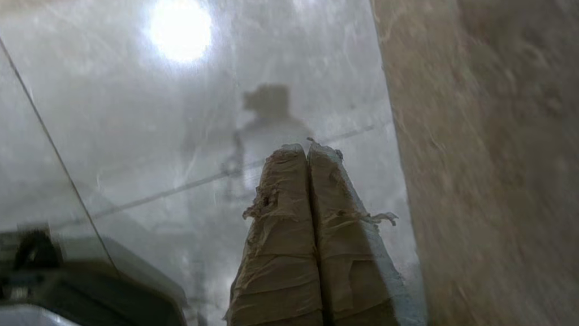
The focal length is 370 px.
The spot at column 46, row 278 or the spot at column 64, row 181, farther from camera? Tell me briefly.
The farther one is the spot at column 64, row 181.
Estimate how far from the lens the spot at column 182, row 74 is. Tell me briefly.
Somewhere near 0.581 metres.
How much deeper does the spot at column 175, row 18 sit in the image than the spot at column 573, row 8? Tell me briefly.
Looks like 0.278 metres.
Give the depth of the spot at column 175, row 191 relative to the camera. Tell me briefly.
0.629 metres or so.
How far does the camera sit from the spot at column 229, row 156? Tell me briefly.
The depth is 0.630 metres.
